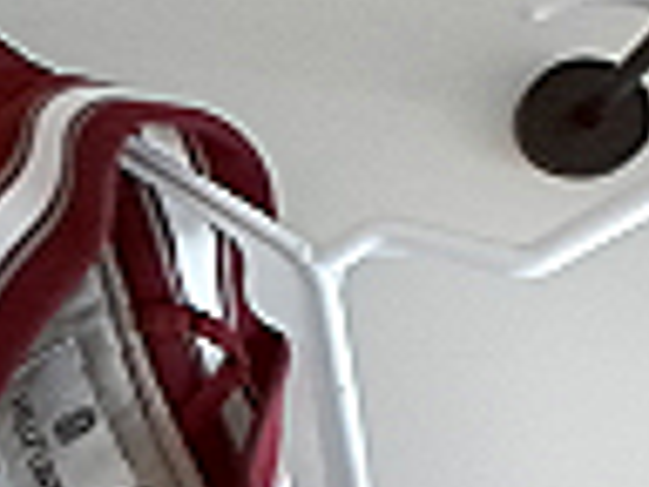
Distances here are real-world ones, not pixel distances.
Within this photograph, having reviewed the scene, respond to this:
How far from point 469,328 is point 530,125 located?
0.270 feet

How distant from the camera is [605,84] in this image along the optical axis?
231 mm

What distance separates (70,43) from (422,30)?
15.1 cm

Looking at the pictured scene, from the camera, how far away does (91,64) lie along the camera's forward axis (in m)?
0.26

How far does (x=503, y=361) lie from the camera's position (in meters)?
0.24

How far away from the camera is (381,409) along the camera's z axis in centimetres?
24.1

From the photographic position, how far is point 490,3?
0.859ft

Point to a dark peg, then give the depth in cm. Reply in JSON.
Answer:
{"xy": [584, 111], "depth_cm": 24.5}

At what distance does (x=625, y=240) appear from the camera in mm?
252

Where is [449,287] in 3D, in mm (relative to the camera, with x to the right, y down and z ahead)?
(48, 17, 249)

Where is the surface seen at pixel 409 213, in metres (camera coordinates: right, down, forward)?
(0.033, -0.012, 0.251)

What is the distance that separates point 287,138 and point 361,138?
30 mm

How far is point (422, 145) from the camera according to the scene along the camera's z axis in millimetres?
255

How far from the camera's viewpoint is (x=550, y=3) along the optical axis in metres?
0.26

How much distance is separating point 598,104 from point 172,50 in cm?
16.8
